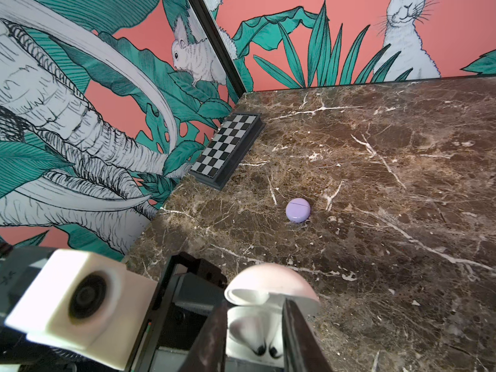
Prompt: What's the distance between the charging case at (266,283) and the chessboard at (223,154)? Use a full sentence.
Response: Taking depth into account, the charging case at (266,283) and the chessboard at (223,154) are 52.5 cm apart.

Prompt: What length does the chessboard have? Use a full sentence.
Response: The object referred to as the chessboard is roughly 24.9 cm long.

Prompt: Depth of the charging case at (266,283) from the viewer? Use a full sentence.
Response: In this image, the depth of the charging case at (266,283) is roughly 10.2 cm.

